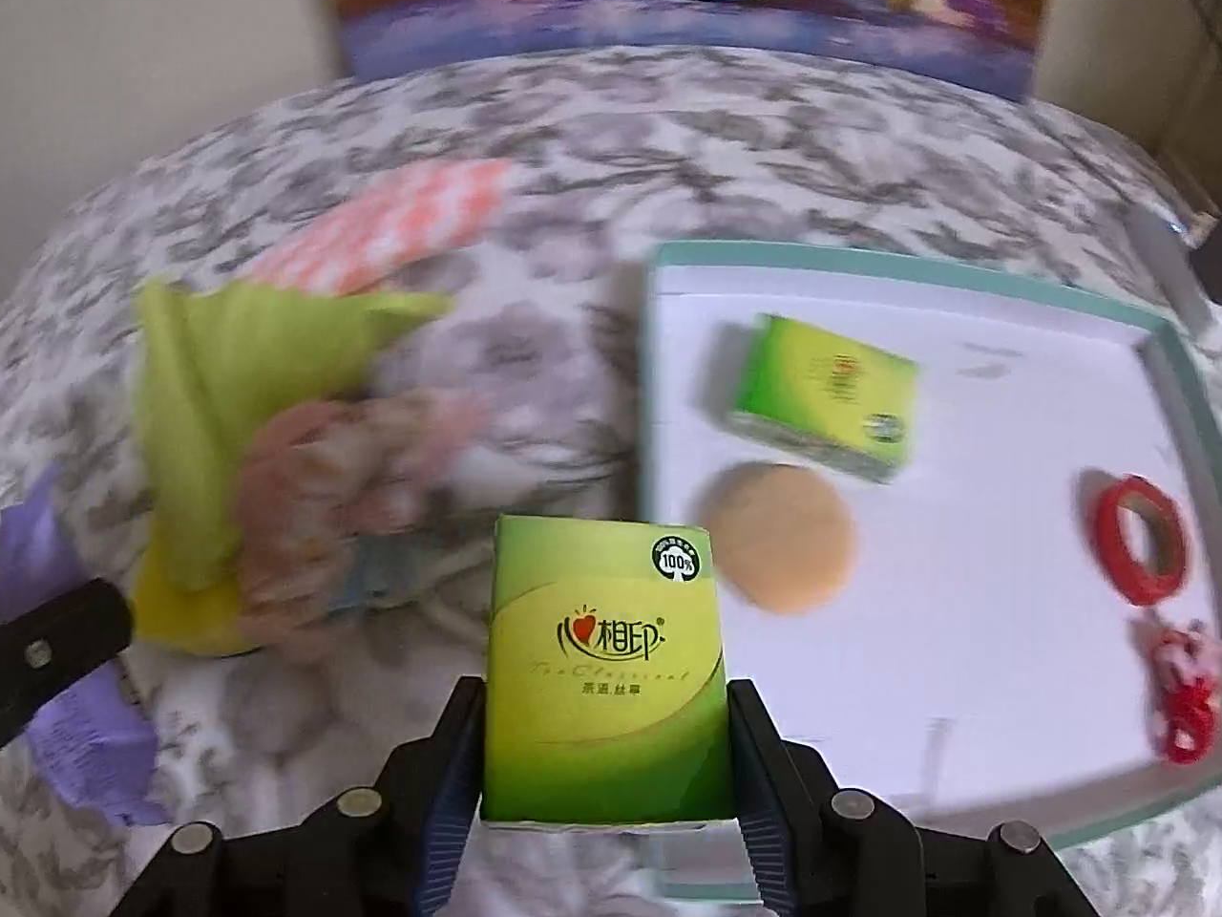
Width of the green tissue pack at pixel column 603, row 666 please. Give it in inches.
About 1.7 inches
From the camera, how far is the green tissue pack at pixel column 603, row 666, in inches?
About 4.0 inches
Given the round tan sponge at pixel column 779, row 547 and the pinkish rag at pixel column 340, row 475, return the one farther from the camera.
The round tan sponge
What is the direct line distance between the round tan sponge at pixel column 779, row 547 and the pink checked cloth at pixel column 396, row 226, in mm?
About 162 millimeters
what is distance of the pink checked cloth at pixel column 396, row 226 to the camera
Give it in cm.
About 16.5 centimeters
